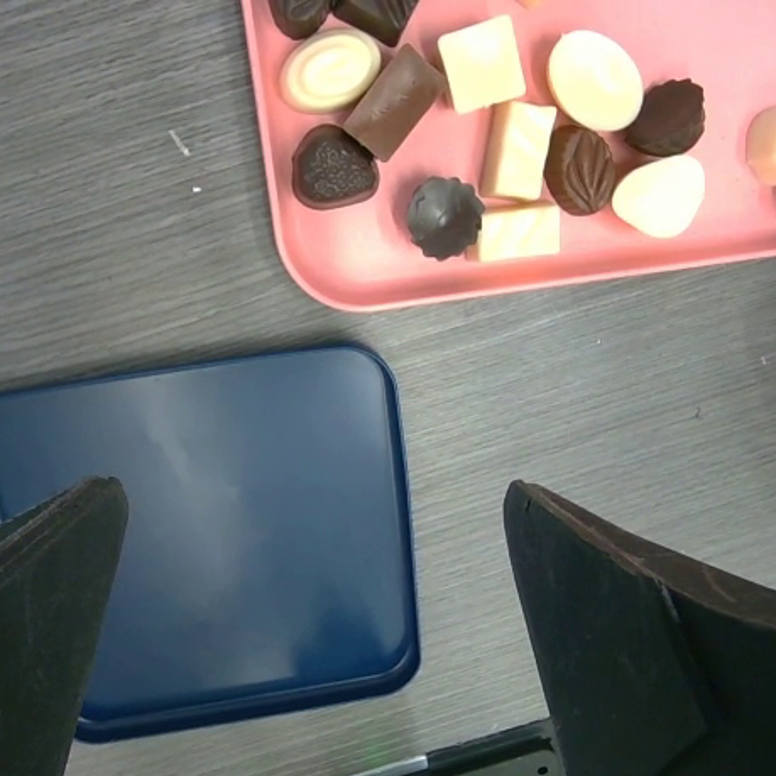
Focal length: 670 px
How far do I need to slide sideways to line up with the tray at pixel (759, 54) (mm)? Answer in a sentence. Centering the tool tip on the tray at pixel (759, 54) calls for a sideways translation of 174 mm to the right.
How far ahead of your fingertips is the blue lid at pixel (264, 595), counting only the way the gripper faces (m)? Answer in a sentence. The fingertips would draw even with the blue lid at pixel (264, 595) after a forward move of 0.055 m.
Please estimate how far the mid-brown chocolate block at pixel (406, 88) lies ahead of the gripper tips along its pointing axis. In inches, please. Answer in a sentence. The remaining forward travel before the fingers are even with the mid-brown chocolate block at pixel (406, 88) is 6.1 in.
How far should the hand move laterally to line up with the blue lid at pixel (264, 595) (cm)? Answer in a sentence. The left/right displacement of the blue lid at pixel (264, 595) relative to the tool tip is 2.7 cm to the left.
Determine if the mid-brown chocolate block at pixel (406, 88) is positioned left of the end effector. No
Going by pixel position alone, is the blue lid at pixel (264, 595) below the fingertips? Yes.
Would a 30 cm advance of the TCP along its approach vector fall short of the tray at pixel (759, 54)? No
